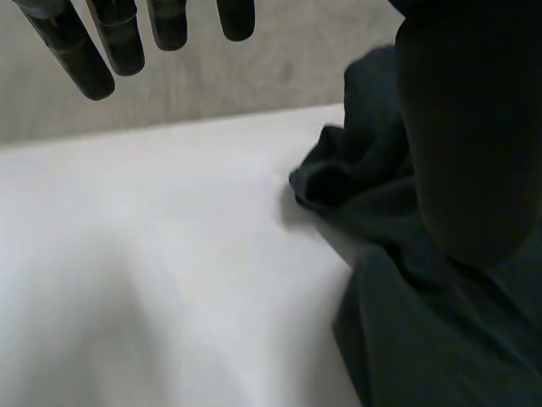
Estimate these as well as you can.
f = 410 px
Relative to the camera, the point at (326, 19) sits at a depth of 0.71 meters.
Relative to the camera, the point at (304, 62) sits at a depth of 0.73 meters.
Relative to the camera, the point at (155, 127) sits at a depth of 0.65 meters.
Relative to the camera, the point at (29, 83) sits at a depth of 0.53 meters.
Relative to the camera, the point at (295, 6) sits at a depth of 0.68 meters.
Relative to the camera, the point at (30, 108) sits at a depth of 0.55 meters.
